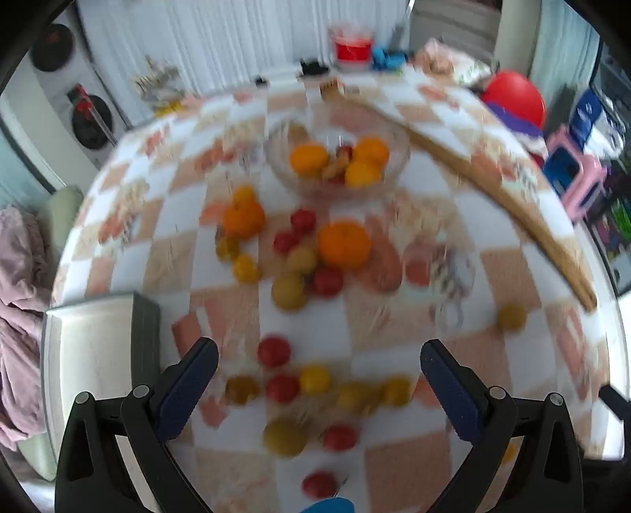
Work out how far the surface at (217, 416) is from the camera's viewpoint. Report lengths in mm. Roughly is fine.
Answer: 154 mm
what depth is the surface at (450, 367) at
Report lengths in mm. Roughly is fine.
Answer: 77 mm
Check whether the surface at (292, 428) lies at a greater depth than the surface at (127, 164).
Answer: no
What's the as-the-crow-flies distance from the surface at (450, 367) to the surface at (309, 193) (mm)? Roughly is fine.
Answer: 201 mm
